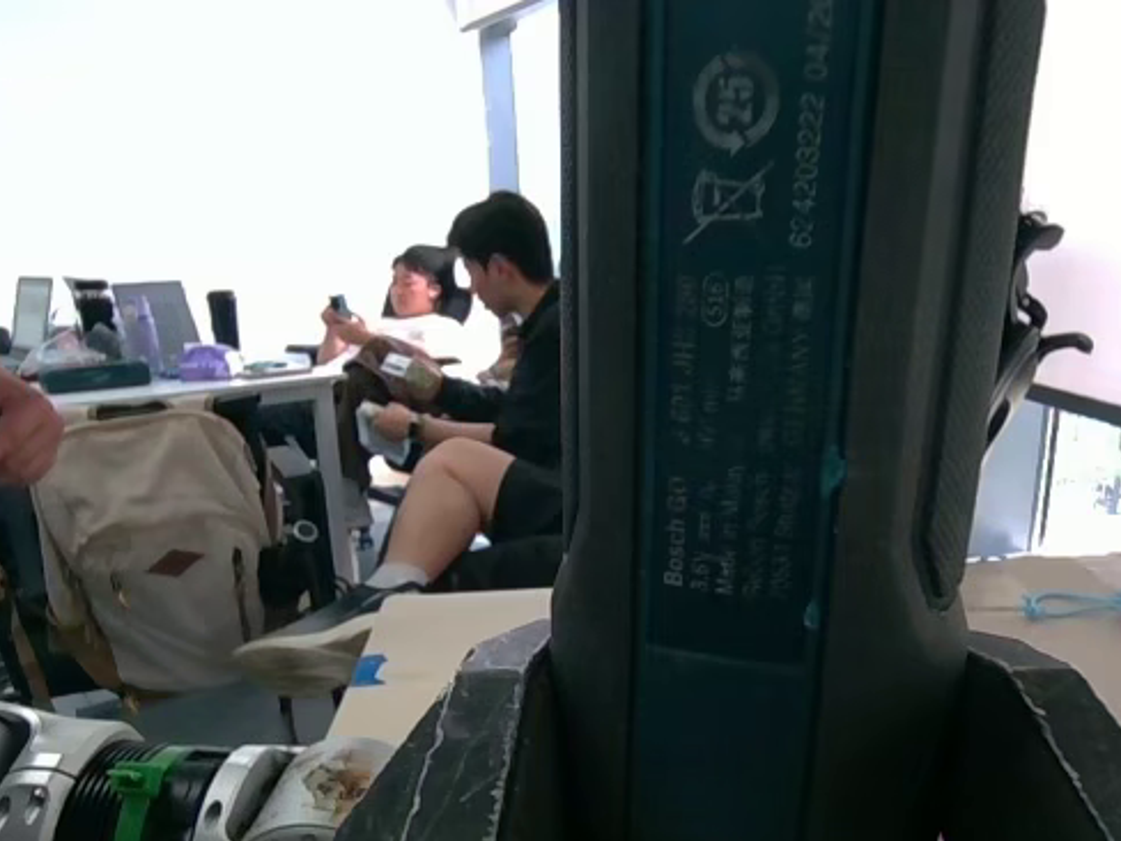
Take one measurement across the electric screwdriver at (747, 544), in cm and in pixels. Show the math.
Real size ~ 3.1 cm
Opposite edges: (568, 541), (965, 549)
Size in pixels = sqrt((965 - 568)**2 + (549 - 541)**2) = 397 px
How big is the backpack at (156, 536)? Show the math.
Real size ~ 39.3 cm
Opposite edges: (139, 410), (178, 690)
Size in pixels = sqrt((178 - 139)**2 + (690 - 410)**2) = 283 px
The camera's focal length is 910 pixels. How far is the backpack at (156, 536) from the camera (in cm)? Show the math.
Depth = focal length * real size / size in pixels = 910 * 39.3 / 283 = 126.4 cm
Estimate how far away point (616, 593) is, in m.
0.072
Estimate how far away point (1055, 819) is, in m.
0.066
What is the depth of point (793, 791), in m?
0.074
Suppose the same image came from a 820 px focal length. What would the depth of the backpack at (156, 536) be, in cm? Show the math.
Depth = focal length * real size / size in pixels = 820 * 39.3 / 283 = 113.9 cm
